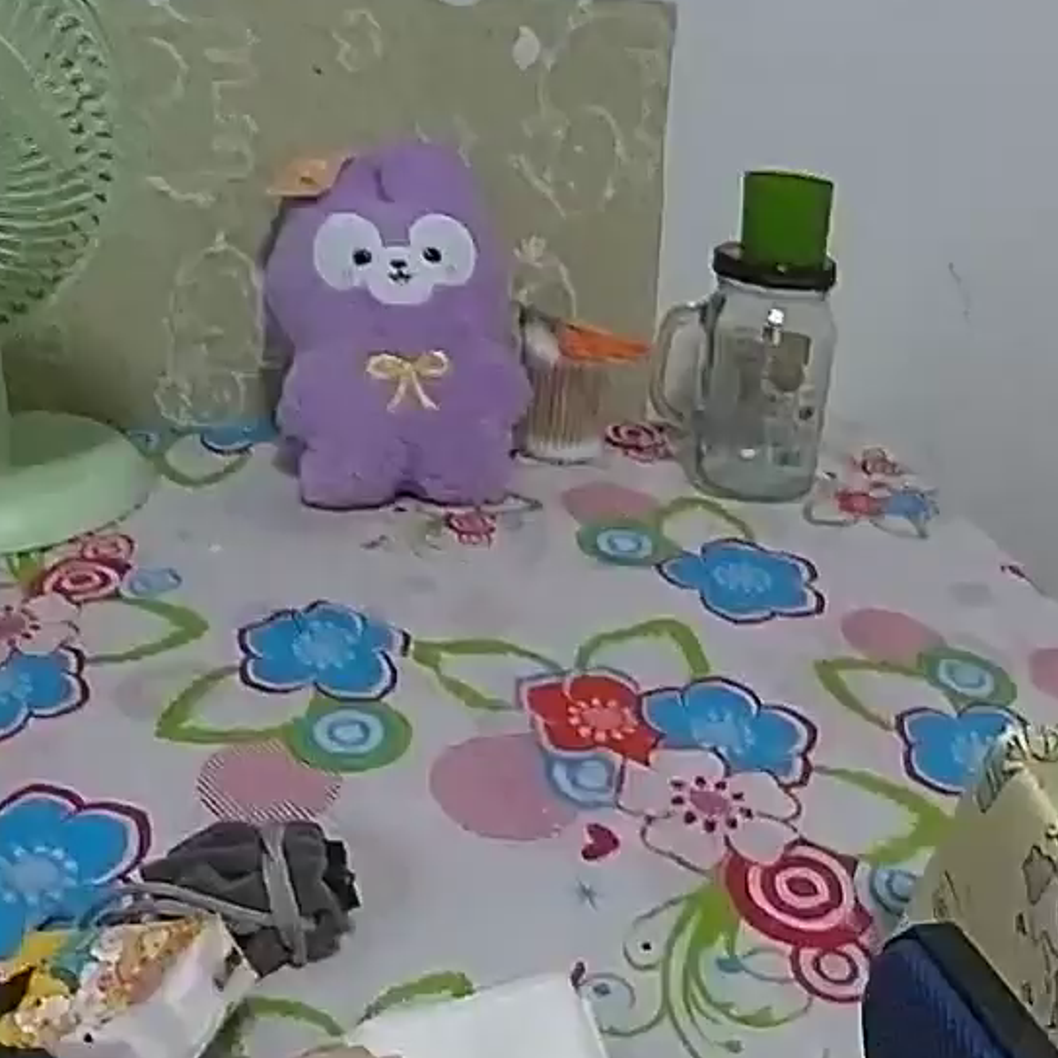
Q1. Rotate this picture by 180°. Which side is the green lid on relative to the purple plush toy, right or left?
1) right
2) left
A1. 2

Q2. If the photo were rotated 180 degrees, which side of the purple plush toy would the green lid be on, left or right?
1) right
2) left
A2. 2

